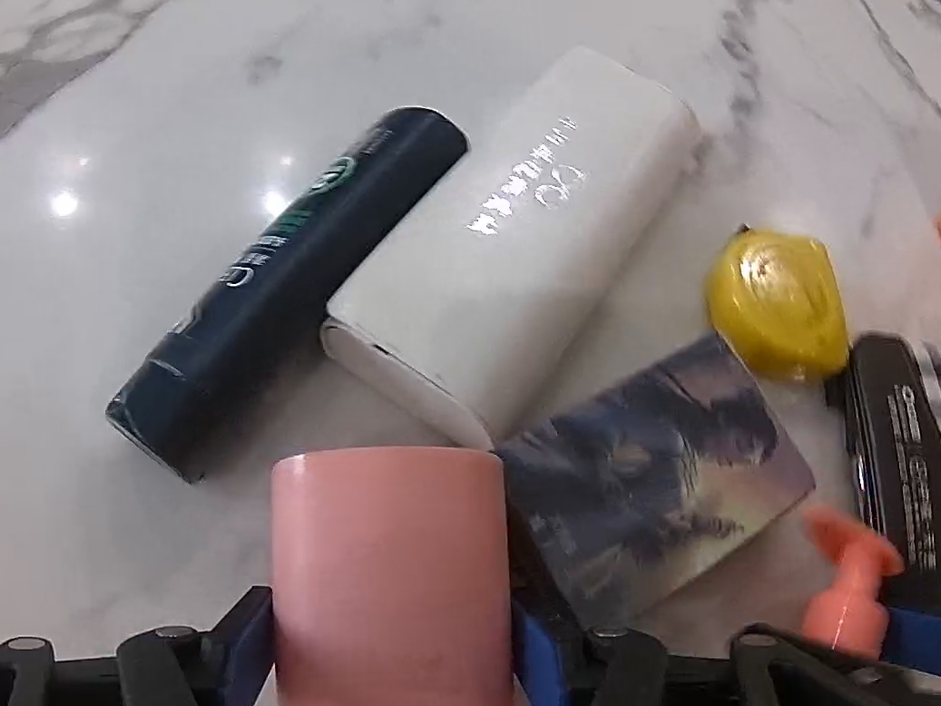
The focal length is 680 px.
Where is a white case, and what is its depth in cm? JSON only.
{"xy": [514, 246], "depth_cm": 18.6}
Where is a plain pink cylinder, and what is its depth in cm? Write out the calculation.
Position in the image: (387, 563)
Endpoints: (275, 624), (510, 615)
Size in the image = sqrt((510 - 275)**2 + (624 - 615)**2) = 235 px
Physical size ~ 4.6 cm
Distance from the camera = focal length * physical size / size in the image = 680 * 4.6 / 235 = 13.3 cm
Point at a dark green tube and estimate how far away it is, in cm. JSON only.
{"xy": [288, 291], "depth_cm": 17.6}
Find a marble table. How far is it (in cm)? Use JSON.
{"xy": [124, 64], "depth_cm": 25.4}
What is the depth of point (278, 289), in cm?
17.6
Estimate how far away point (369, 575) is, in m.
0.12
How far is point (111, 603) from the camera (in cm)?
18.0
